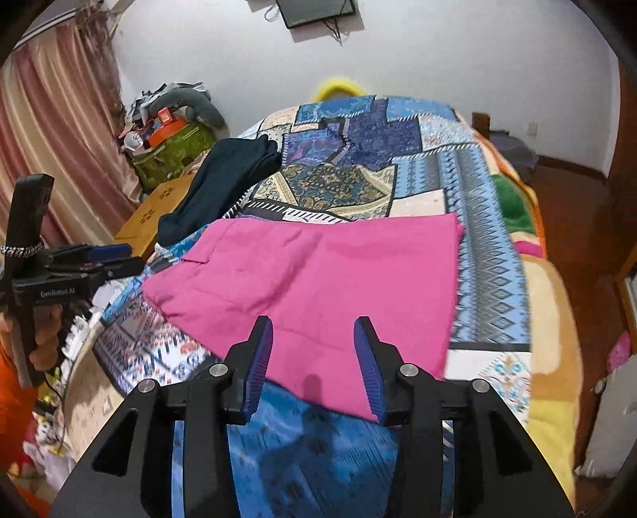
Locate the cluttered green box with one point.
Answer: (171, 152)
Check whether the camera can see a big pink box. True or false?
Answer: false
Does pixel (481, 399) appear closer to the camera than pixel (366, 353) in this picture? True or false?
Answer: true
